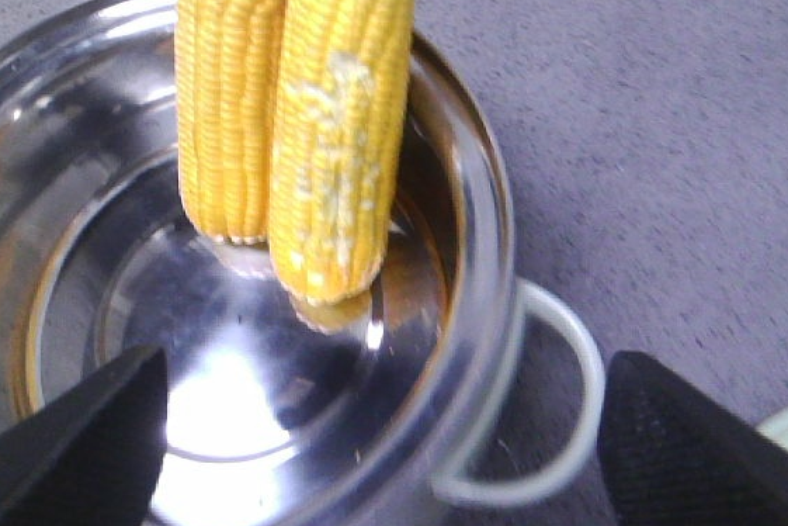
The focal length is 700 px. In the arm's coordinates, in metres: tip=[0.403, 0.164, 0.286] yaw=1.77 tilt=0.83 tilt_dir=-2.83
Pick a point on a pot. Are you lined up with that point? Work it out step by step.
Pot: pixel (327, 429)
Spot straight below the gripper: (422, 468)
Gap right in the image ~ -0.045 m
Gap up in the image ~ 0.025 m
Image right, in the arm's axes = (cos(yaw), sin(yaw)) = (cos(1.77), sin(1.77)) = (-0.198, 0.980)
Image up, in the arm's axes = (-sin(yaw), cos(yaw)) = (-0.980, -0.198)
Move = gap right * image right + gap up * image up = -0.045 * (-0.198, 0.980) + 0.025 * (-0.980, -0.198) = (-0.016, -0.049) m
New position = tip + move = (0.403, 0.164) + (-0.016, -0.049) = (0.387, 0.115) m
Distance to move = sqrt((-0.016)**2 + (-0.049)**2) = 0.052 m
Lined up (within 0.02 m)? 0.052 >= 0.02, so no
